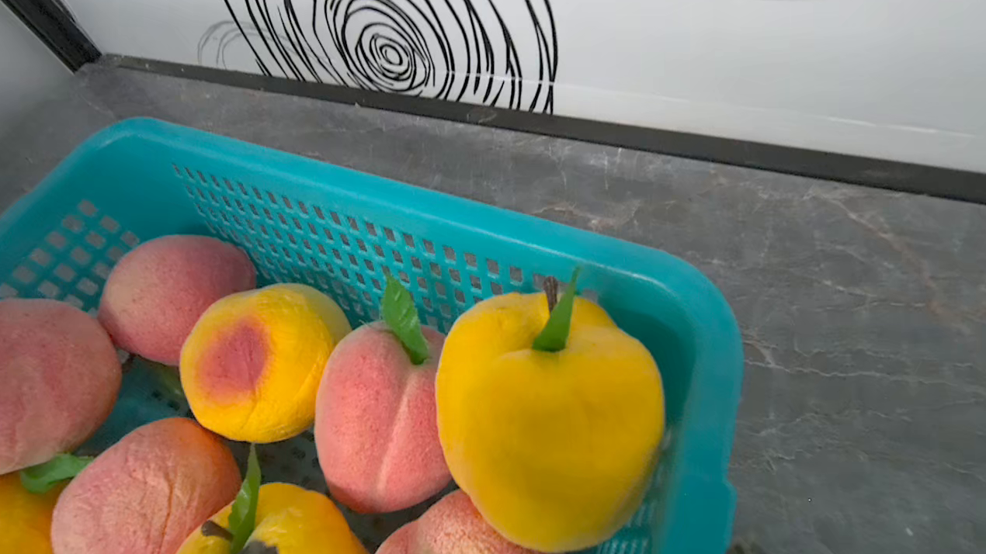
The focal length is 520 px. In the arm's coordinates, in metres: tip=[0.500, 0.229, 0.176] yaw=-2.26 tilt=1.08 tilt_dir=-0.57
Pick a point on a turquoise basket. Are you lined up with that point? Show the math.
Turquoise basket: at (332, 227)
Spot straight below the gripper: (553, 547)
Error right in the image: about -0.106 m
Error up in the image: about 0.128 m
Image right, in the arm's axes = (cos(yaw), sin(yaw)) = (cos(-2.26), sin(-2.26)) = (-0.636, -0.772)
Image up, in the arm's axes = (-sin(yaw), cos(yaw)) = (0.772, -0.636)
Move = error right * image right + error up * image up = -0.106 * (-0.636, -0.772) + 0.128 * (0.772, -0.636) = (0.166, 0.000) m
Goal = tip + move = (0.500, 0.229) + (0.166, 0.000) = (0.666, 0.229) m
Distance to move = sqrt(0.166^2 + 0.000^2) = 0.166 m
Lined up (within 0.02 m)? 0.166 >= 0.02, so no
